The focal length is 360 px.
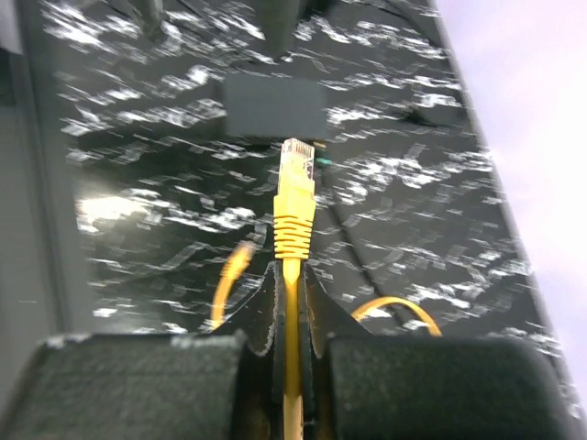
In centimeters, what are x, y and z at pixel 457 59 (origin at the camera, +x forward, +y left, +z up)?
(73.4, -33.0, 34.0)

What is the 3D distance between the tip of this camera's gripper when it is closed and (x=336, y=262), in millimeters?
387

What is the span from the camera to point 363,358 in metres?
0.032

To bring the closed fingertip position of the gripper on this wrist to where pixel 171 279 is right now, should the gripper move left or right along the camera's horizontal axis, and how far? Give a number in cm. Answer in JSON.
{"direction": "left", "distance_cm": 15.4}

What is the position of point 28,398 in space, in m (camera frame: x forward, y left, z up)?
(0.030, 0.023, -0.015)

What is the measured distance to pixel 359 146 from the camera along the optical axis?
59.5 centimetres

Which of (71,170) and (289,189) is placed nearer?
(289,189)

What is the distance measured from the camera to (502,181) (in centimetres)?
69.3

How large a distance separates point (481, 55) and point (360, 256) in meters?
0.474

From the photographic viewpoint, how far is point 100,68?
47.5cm

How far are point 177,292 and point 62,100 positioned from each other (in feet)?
0.932

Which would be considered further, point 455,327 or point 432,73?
point 432,73

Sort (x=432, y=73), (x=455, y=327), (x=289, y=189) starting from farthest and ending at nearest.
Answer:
(x=432, y=73), (x=455, y=327), (x=289, y=189)

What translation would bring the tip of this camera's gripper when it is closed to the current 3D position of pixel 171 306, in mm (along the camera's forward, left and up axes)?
(289, 151, -82)

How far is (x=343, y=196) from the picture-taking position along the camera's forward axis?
0.561 meters

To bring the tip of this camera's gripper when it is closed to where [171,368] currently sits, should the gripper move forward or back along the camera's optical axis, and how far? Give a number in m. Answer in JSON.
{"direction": "back", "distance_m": 0.117}

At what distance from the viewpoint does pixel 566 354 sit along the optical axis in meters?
0.640

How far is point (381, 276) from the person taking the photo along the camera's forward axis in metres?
0.551

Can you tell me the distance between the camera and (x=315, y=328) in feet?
0.267

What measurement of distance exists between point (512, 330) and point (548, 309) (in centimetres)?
10.1

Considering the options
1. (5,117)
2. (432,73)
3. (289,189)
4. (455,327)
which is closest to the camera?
(289,189)

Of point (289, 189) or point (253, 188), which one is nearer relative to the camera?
point (289, 189)

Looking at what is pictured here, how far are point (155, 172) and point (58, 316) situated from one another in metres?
0.202

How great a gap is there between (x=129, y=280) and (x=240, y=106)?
10.82 inches

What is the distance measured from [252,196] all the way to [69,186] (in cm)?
22.7

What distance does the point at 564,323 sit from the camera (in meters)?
0.632

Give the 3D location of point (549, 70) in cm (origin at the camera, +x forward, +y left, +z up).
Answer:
(57.8, -41.1, 25.1)
